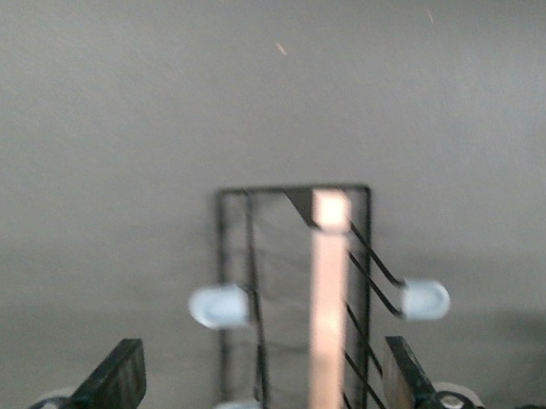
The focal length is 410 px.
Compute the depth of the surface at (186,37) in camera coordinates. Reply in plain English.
As far as I can tell, the surface at (186,37) is 33.9 cm from the camera.
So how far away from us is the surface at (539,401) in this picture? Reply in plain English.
Looking through the camera, the surface at (539,401) is about 39.3 cm away.
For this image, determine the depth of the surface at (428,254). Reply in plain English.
Measured from the camera, the surface at (428,254) is 37.1 cm away.
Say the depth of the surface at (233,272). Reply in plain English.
The distance between the lens and the surface at (233,272) is 36.2 cm.
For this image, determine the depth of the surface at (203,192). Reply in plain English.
Along the camera's viewing axis, the surface at (203,192) is 35.4 cm out.
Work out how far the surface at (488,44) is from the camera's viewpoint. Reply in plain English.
The surface at (488,44) appears at a camera distance of 35.3 cm.
